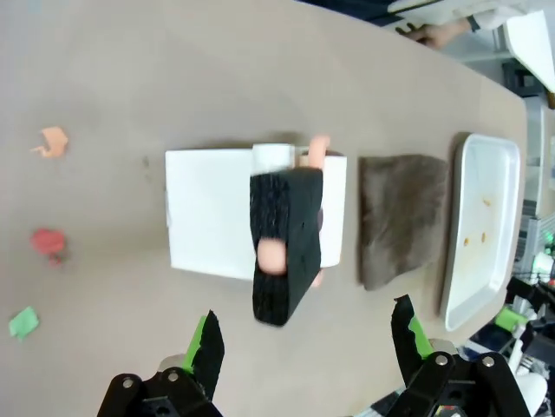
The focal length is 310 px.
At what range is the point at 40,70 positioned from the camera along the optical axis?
18.9 cm

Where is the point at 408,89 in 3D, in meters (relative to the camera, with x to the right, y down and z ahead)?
(0.180, -0.170, 0.384)

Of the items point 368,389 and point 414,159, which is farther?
point 368,389

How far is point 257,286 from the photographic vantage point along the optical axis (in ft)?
0.533

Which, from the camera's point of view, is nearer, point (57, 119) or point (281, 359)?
point (57, 119)

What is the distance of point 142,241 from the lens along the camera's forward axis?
0.850ft

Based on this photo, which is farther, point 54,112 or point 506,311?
point 506,311

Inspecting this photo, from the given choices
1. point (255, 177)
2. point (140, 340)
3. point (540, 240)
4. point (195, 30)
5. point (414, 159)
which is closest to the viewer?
point (255, 177)

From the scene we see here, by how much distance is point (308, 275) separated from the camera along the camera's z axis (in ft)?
0.648

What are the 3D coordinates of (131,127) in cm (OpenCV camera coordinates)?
(-12.3, -7.2, 23.9)

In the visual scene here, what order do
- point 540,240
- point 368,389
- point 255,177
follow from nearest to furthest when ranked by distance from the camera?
point 255,177
point 368,389
point 540,240

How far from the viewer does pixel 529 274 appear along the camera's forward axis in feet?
4.426

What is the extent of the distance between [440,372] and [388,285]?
14.43 inches

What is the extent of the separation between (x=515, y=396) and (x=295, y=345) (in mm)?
324

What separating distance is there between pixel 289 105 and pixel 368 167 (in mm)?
119

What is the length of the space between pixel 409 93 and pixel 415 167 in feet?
0.338

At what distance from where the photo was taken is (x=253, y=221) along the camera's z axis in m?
0.157

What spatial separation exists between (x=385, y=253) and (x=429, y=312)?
214mm

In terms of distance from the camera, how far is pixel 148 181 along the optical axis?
0.254 m

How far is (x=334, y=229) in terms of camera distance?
28.5 cm

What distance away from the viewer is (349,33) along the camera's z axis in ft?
1.063

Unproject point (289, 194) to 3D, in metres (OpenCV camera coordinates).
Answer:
(0.006, -0.009, 0.151)

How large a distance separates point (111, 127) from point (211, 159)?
9.1cm
